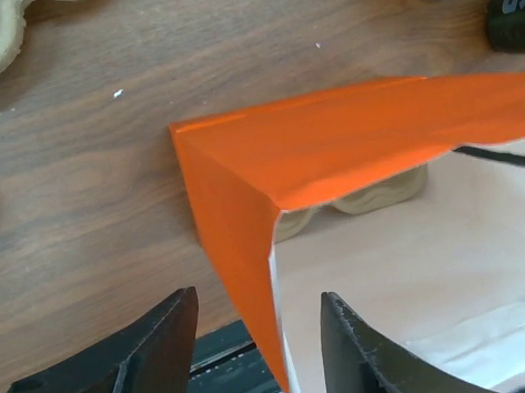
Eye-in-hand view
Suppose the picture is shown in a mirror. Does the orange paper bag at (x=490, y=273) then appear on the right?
No

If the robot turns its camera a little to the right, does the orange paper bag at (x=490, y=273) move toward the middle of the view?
Yes

